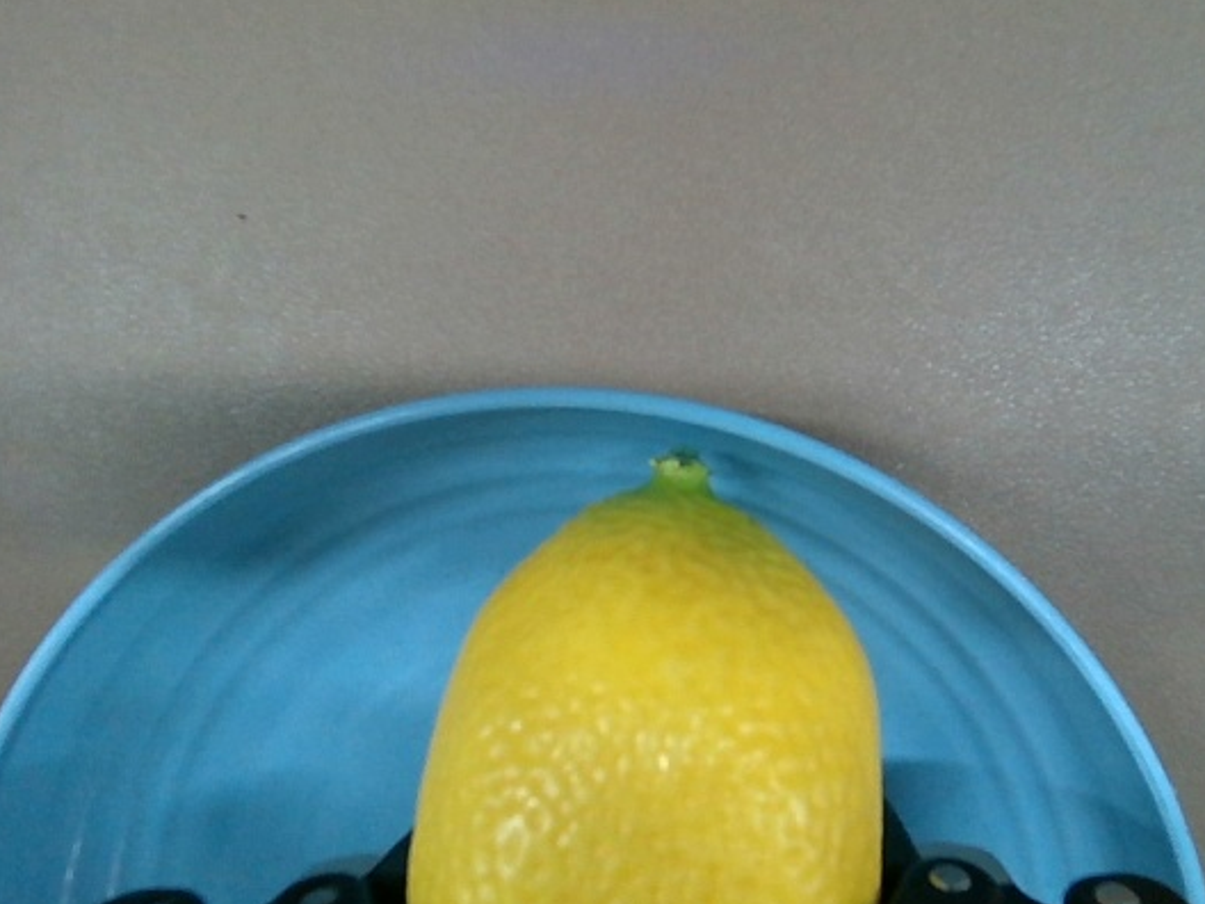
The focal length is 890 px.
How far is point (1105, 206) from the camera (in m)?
0.148
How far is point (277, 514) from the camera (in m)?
0.135
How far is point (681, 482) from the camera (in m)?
0.129
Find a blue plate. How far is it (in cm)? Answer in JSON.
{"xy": [247, 644], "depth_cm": 14.4}
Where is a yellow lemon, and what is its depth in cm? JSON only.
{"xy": [649, 736], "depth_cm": 9.6}
